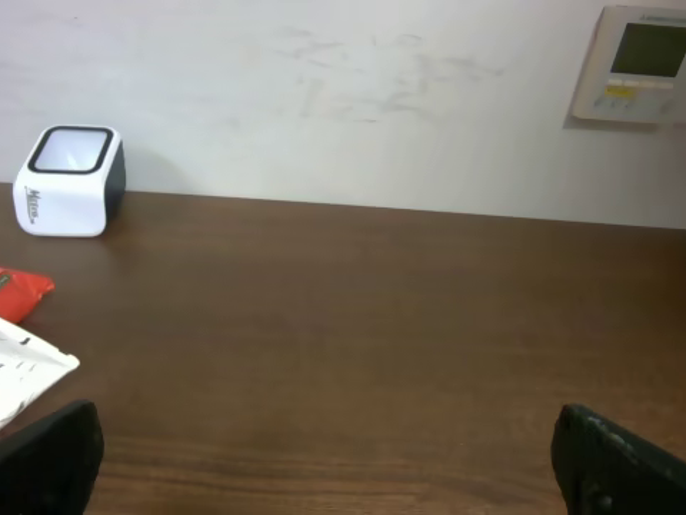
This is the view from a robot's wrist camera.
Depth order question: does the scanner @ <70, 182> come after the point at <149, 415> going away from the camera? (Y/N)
Y
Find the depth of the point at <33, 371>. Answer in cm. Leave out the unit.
30.8
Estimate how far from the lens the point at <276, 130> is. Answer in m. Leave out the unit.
0.586
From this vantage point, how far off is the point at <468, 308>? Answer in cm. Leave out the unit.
44.9
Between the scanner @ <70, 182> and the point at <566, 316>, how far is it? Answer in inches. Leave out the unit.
20.3
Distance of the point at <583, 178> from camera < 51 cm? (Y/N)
N
